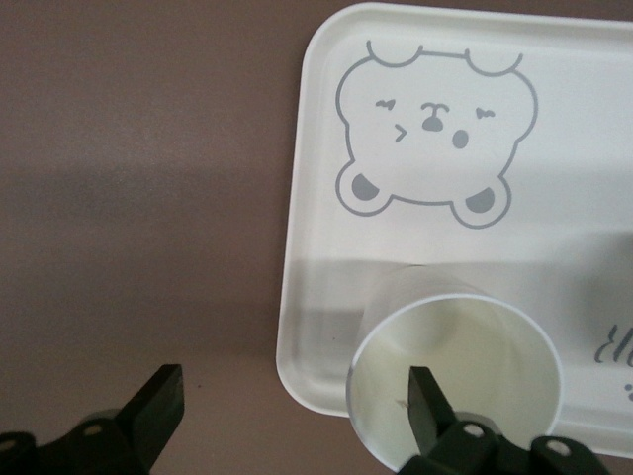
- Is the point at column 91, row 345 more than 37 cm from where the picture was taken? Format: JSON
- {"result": false}
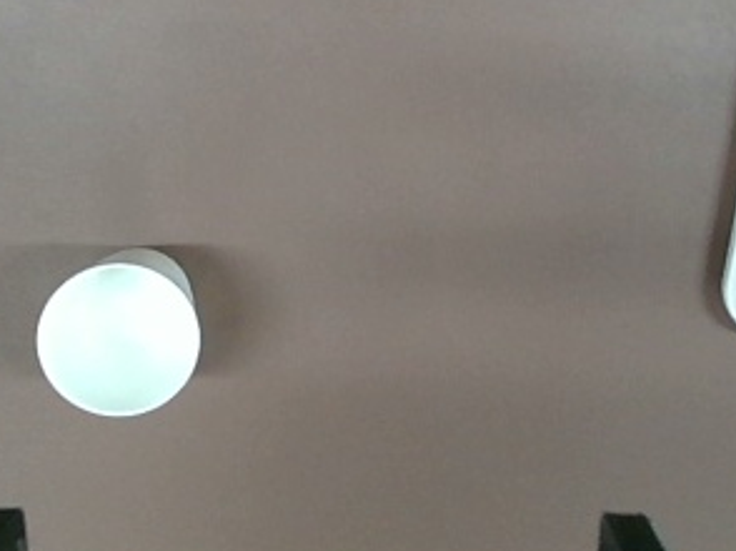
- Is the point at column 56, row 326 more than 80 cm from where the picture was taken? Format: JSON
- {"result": false}
